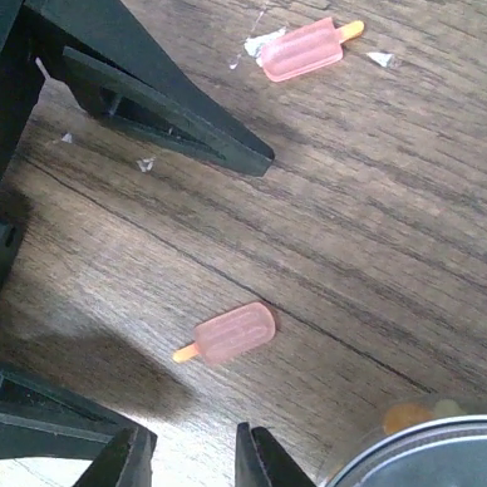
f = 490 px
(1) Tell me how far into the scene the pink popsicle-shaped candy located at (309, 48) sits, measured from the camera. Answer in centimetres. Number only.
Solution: 17.1
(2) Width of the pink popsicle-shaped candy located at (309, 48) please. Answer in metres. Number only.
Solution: 0.016
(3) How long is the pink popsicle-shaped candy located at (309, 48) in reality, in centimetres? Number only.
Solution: 3.6
